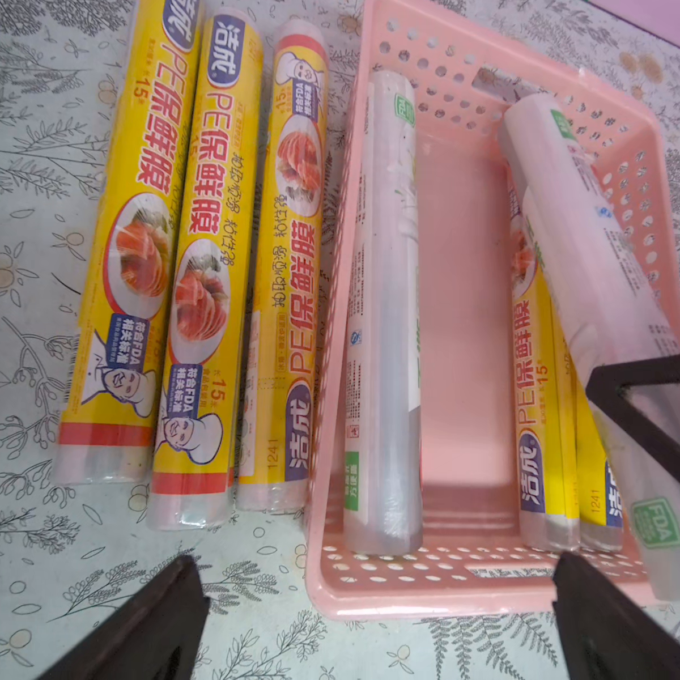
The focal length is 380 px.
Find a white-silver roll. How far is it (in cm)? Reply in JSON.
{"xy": [385, 324], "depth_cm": 23.3}
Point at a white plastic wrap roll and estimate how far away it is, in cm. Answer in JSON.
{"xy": [589, 247], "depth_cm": 21.7}
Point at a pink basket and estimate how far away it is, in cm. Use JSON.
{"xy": [441, 593], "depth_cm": 17.8}
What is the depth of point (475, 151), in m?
0.341
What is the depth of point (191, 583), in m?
0.087
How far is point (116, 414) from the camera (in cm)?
18.7
